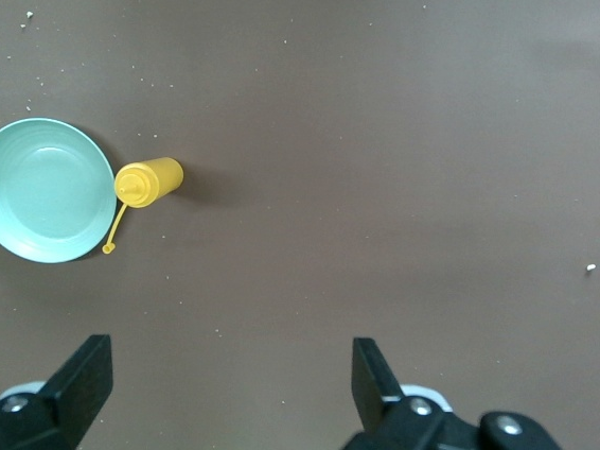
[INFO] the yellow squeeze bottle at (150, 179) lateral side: left
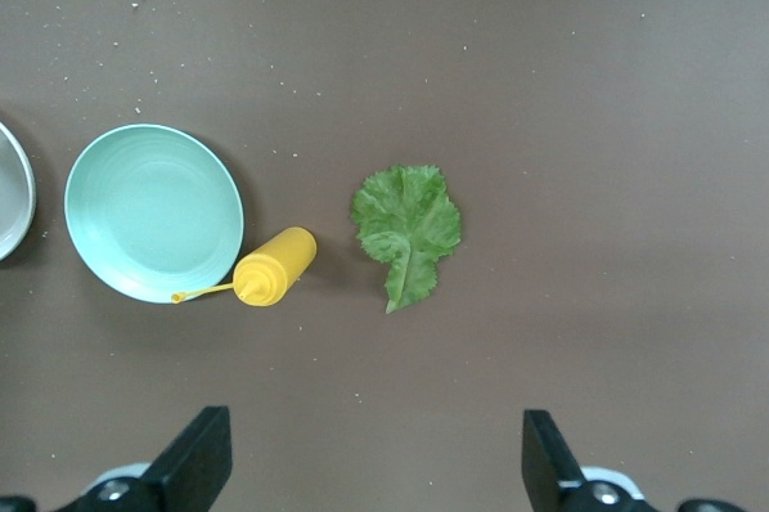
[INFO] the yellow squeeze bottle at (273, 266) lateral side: left
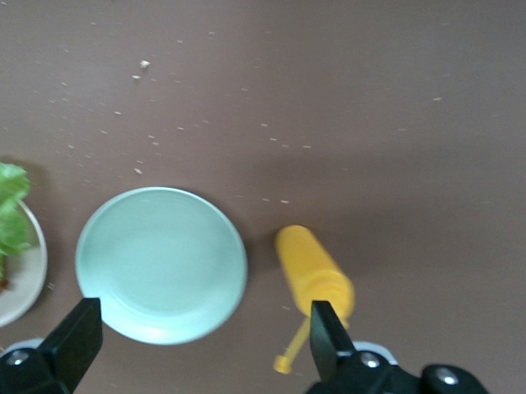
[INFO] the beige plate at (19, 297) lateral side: left
